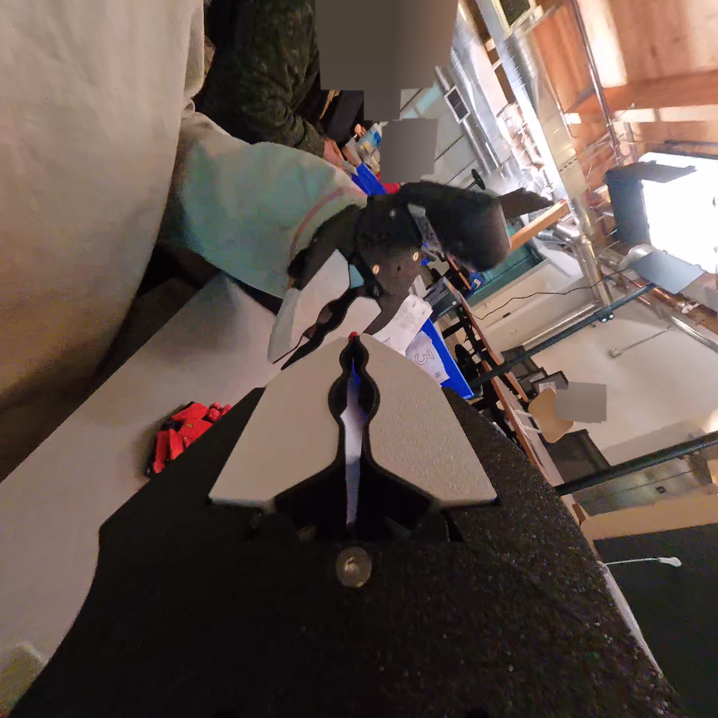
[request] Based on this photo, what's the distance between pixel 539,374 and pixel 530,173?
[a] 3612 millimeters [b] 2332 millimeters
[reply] [a] 3612 millimeters
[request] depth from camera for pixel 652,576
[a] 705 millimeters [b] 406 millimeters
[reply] [b] 406 millimeters
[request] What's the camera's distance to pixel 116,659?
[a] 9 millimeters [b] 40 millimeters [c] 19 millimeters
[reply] [b] 40 millimeters
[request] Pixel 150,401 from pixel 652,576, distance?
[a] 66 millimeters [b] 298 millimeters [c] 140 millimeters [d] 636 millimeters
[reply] [d] 636 millimeters
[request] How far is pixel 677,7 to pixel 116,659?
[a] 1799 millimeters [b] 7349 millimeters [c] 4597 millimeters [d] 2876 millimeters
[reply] [c] 4597 millimeters
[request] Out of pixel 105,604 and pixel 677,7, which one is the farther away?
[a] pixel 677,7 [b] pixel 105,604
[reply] [a] pixel 677,7
